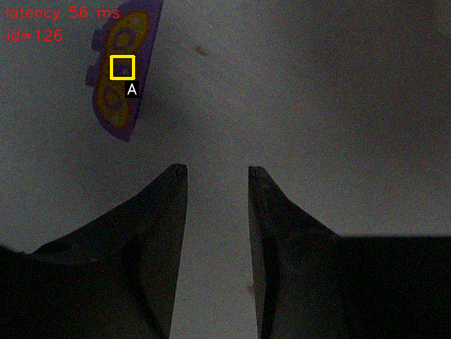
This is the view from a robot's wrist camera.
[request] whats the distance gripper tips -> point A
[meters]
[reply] 0.061 m.
